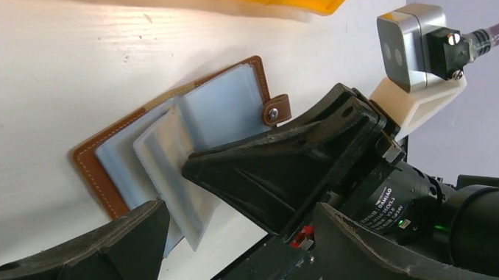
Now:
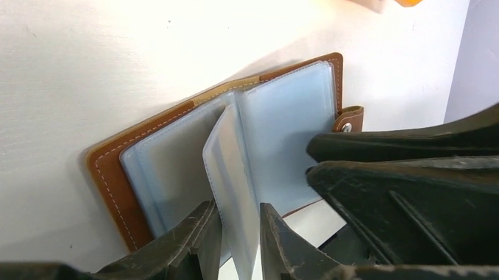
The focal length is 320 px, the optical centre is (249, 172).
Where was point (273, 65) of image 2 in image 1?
[208, 71]
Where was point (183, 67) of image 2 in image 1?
[135, 84]
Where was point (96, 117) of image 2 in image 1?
[75, 125]
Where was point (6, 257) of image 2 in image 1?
[27, 224]
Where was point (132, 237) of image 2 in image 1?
[113, 209]
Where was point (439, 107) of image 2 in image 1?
hidden
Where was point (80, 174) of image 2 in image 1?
[69, 166]
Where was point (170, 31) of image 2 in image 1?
[121, 60]
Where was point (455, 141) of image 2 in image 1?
moved
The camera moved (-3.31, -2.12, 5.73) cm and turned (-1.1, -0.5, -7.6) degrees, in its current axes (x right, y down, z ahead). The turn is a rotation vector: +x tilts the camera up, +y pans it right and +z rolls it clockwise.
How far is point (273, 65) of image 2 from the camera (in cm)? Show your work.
Same point in image 1: (208, 71)
Lens distortion: small
With the camera's turn undone = (208, 71) rotated by (1.1, 0.5, 7.6) degrees = (225, 60)
Parallax in x = 225 - 273 = -48 px
Pixels from centre = 225 - 249 = -24 px
Depth = (focal length × move right - pixels from centre × move ahead) / parallax = (320 × (-3.31) - (-24) × 5.73) / (-48) = (-1059.2 - (-137.52)) / (-48) = -921.68 / (-48) = 19.2 cm
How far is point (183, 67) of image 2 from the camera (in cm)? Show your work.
Same point in image 1: (135, 84)
Lens distortion: small
With the camera's turn undone = (135, 84) rotated by (1.1, 0.5, 7.6) degrees = (151, 63)
Parallax in x = 151 - 183 = -32 px
Pixels from centre = 151 - 249 = -98 px
Depth = (focal length × move right - pixels from centre × move ahead) / parallax = (320 × (-3.31) - (-98) × 5.73) / (-32) = (-1059.2 - (-561.54)) / (-32) = -497.66 / (-32) = 15.6 cm
